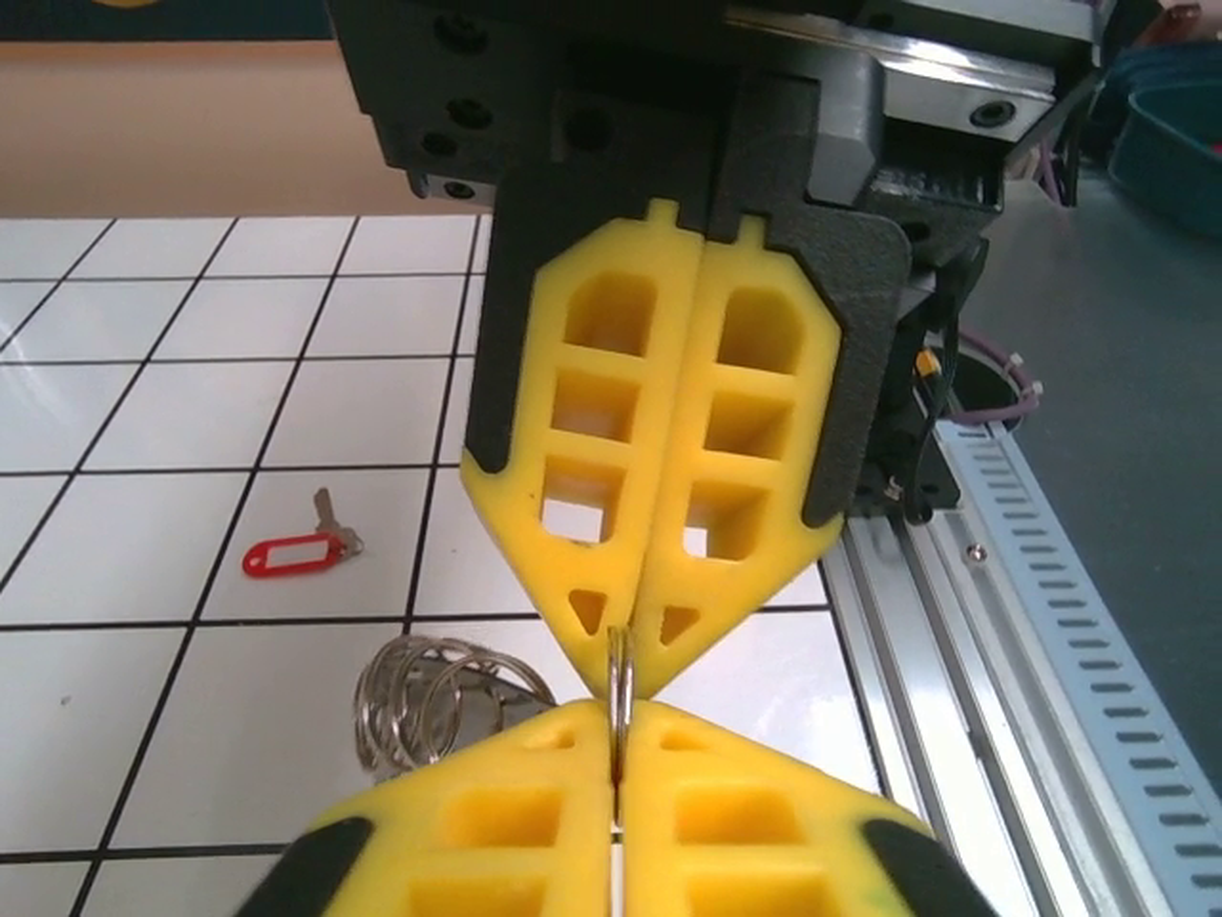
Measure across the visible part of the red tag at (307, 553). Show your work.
True size ≈ 4.8 cm
Edges: (244, 563), (342, 548)
Apparent size = sqrt((342 - 244)^2 + (563 - 548)^2) = 99 px
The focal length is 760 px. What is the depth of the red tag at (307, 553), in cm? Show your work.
Distance from the camera = focal length * true size / apparent size = 760 * 4.8 / 99 = 36.8 cm
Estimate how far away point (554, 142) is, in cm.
9.5
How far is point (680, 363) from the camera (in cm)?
9.6
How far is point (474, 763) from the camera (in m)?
0.074
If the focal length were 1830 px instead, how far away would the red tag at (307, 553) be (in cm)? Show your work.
Distance from the camera = focal length * true size / apparent size = 1830 * 4.8 / 99 = 88.7 cm
